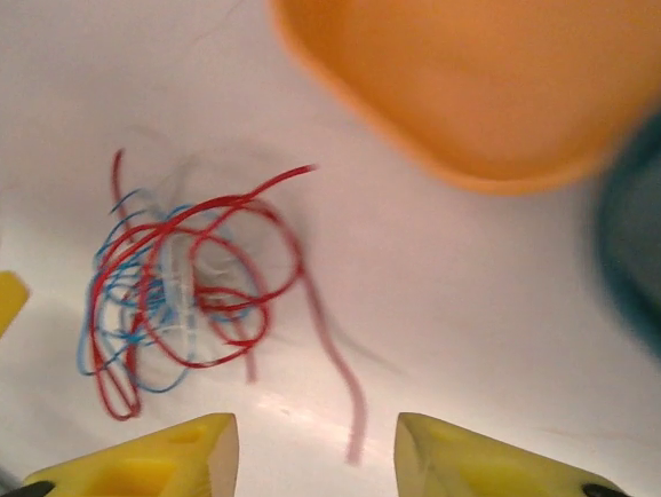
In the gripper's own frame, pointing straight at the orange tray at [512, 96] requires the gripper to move up.
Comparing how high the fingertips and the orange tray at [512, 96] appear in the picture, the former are lower.
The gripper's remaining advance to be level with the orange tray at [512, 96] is 6.1 inches.
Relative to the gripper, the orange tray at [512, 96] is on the right.
